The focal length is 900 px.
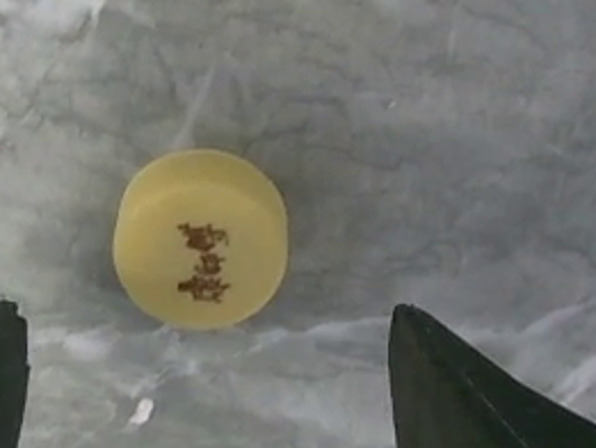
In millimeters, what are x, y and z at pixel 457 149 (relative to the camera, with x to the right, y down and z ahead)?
(27, -13, 156)

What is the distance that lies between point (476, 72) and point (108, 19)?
60mm

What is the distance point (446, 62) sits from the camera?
14.7cm

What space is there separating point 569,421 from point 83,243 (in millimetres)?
94

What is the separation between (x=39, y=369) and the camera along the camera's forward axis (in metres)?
0.174

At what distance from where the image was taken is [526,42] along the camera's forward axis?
0.480ft

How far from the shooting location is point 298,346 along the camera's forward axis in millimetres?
175

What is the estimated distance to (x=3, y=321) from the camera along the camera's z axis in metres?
0.133

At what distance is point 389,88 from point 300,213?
28 millimetres

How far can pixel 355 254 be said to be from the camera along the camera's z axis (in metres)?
0.165

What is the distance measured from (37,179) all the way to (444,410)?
8.2 cm

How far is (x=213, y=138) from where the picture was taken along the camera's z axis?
0.151 metres

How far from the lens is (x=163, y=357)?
0.175 meters

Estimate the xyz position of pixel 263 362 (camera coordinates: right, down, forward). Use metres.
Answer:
(-0.007, 0.027, 0.177)

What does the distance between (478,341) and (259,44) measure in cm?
7.4

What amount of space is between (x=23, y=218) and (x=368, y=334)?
0.069 meters

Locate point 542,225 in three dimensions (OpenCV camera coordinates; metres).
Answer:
(0.044, 0.000, 0.164)

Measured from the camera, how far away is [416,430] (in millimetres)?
128
